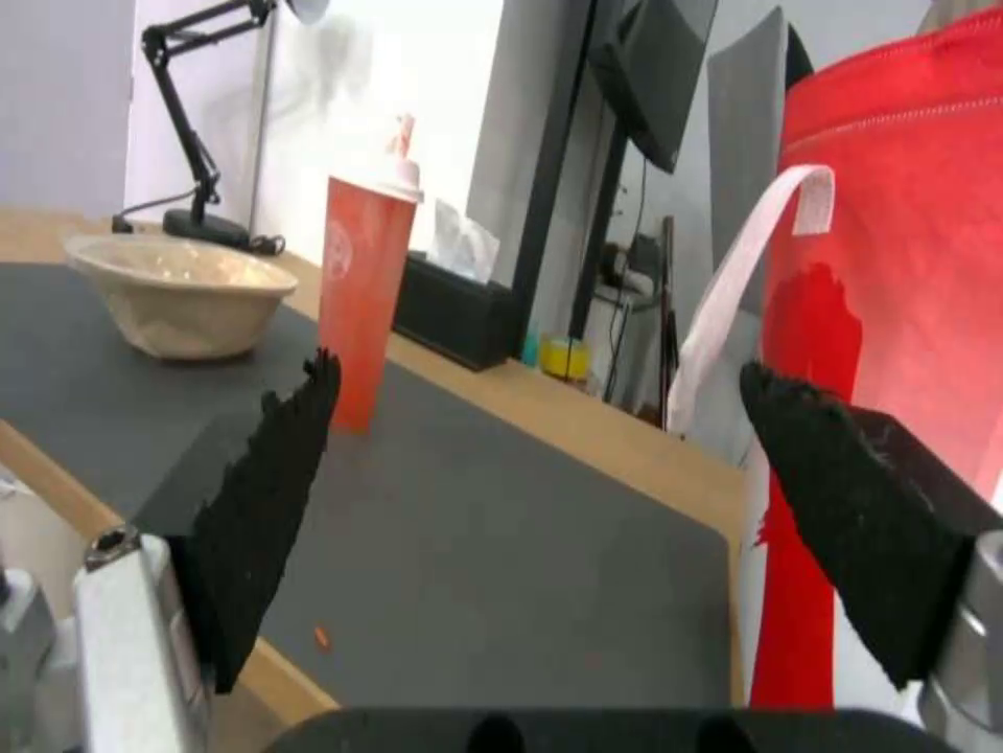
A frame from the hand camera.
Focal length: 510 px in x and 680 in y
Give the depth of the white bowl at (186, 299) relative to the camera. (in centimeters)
About 46.2 centimeters.

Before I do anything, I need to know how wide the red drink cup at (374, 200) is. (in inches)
About 2.6 inches across.

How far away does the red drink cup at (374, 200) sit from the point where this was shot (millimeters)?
About 420 millimeters from the camera.

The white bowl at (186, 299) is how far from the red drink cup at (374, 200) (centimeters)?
Roughly 19.7 centimeters.

